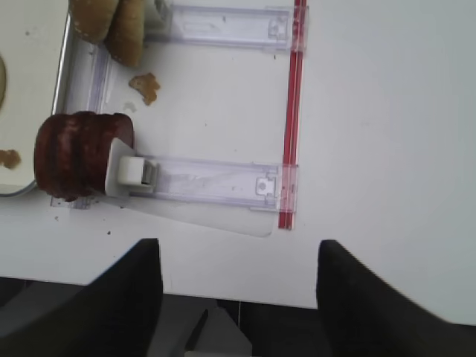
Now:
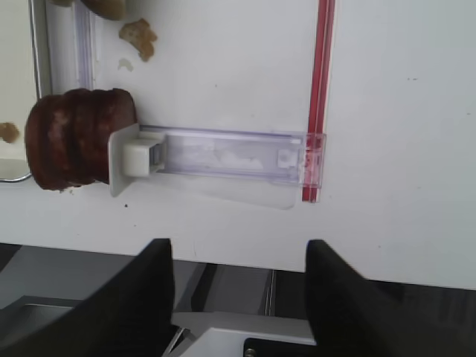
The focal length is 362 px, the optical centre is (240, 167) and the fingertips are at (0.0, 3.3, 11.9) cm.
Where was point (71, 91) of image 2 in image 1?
[81, 112]
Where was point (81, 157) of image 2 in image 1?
[83, 160]
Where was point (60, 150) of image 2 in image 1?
[66, 151]
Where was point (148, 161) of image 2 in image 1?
[142, 170]
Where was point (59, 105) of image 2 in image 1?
[71, 116]
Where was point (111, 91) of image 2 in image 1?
[118, 113]
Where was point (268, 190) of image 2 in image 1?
[247, 218]
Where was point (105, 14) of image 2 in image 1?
[120, 58]
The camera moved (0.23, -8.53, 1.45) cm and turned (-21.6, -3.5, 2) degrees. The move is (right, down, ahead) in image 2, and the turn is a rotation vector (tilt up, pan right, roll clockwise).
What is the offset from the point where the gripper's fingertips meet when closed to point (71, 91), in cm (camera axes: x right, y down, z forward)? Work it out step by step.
Match in image 1: (81, 112)
Lens distortion: small
With the camera's turn undone = (81, 112) rotated by (21.6, 3.5, -2) degrees = (83, -34)
Disparity in y = -34 − 91 = -125 px
Pixels from centre = -34 − 167 = -201 px
Depth = (focal length × move down − pixels from centre × move ahead) ÷ disparity = (362 × (-8.53) − (-201) × 1.45) ÷ (-125) = (-3087.86 − (-291.45)) ÷ (-125) = -2796.41 ÷ (-125) = 22.4 cm
Right of the camera ≈ -10.3 cm
Down from the camera ≈ -4.6 cm
From the fingertips = (right, down, depth) − fingertips = (-10.3, -4.6, 22.4) − (0.0, 3.3, 11.9) = (-10.3, -7.9, 10.5) cm
If I closed now, would that point be between the fingertips? no
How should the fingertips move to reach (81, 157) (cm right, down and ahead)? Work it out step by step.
Match in image 1: (83, 160)
Lens distortion: small
With the camera's turn undone = (83, 160) rotated by (21.6, 3.5, -2) degrees = (95, 23)
Disparity in y = 23 − 157 = -134 px
Pixels from centre = 23 − 167 = -144 px
Depth = (focal length × move down − pixels from centre × move ahead) ÷ disparity = (362 × (-8.53) − (-144) × 1.45) ÷ (-134) = (-3087.86 − (-208.8)) ÷ (-134) = -2879.06 ÷ (-134) = 21.5 cm
Right of the camera = (x − centre x) × depth ÷ focal length = (81 − 240) × 21.5 ÷ 362 = -9.4 cm
Down from the camera = (y − centre y) × depth ÷ focal length = (157 − 167) × 21.5 ÷ 362 = -0.6 cm
From the fingertips = (right, down, depth) − fingertips = (-9.4, -0.6, 21.5) − (0.0, 3.3, 11.9) = (-9.4, -3.9, 9.6) cm
If I closed now, would that point be between the fingertips? no
